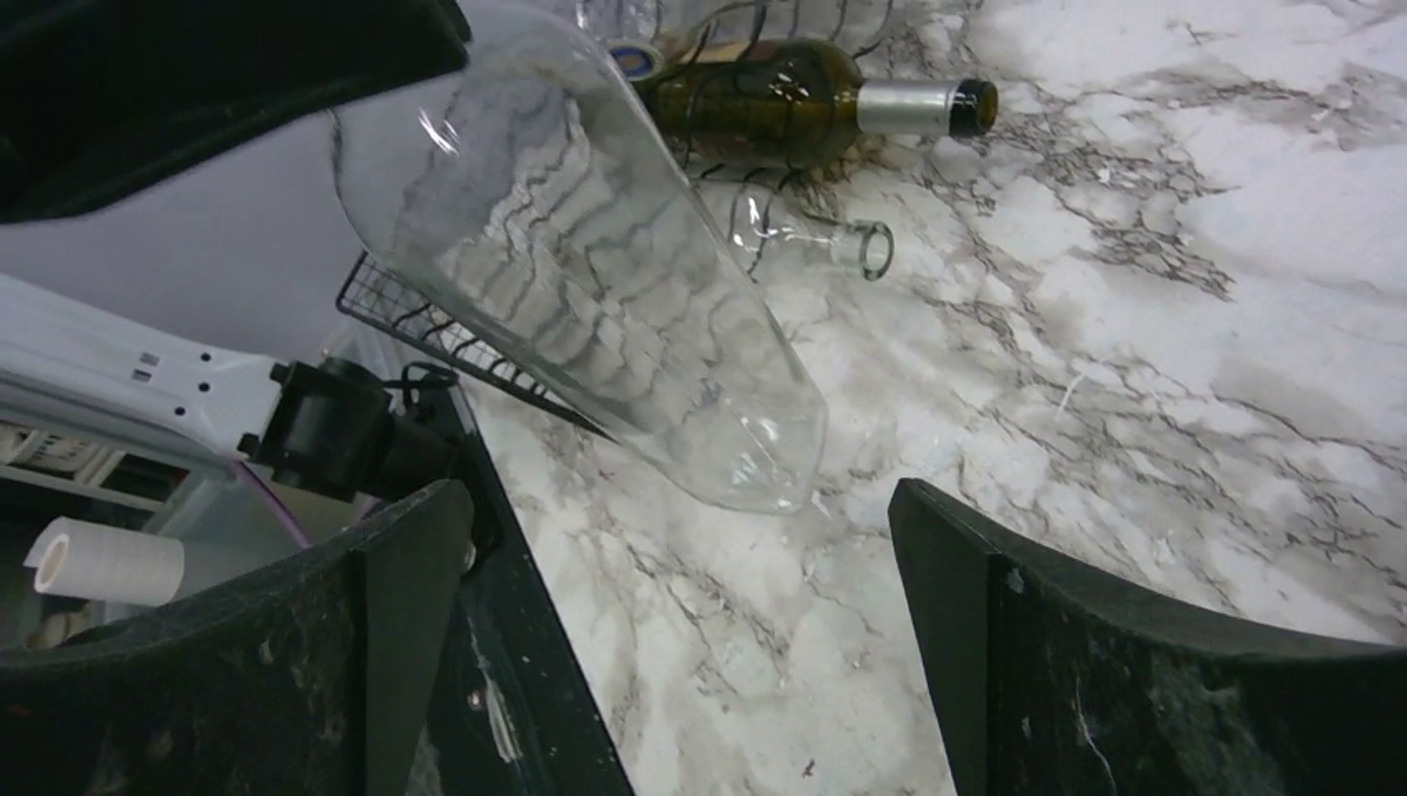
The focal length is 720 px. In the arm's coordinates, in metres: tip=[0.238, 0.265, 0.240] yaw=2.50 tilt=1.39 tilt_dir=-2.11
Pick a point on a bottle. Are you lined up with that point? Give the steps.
Bottle: pixel (774, 108)
Going straight down, the gripper lands at: (962, 648)
Gap right in the image ≈ -0.037 m
Gap up in the image ≈ 0.294 m
Image right, in the arm's axes = (cos(yaw), sin(yaw)) = (cos(2.50), sin(2.50)) = (-0.801, 0.598)
Image up, in the arm's axes = (-sin(yaw), cos(yaw)) = (-0.598, -0.801)
Move = gap right * image right + gap up * image up = -0.037 * (-0.801, 0.598) + 0.294 * (-0.598, -0.801) = (-0.146, -0.258) m
Target = tip + move = (0.238, 0.265) + (-0.146, -0.258) = (0.092, 0.007) m
Distance to move = sqrt((-0.146)^2 + (-0.258)^2) = 0.296 m
Lined up (within 0.02 m)? 0.296 >= 0.02, so no
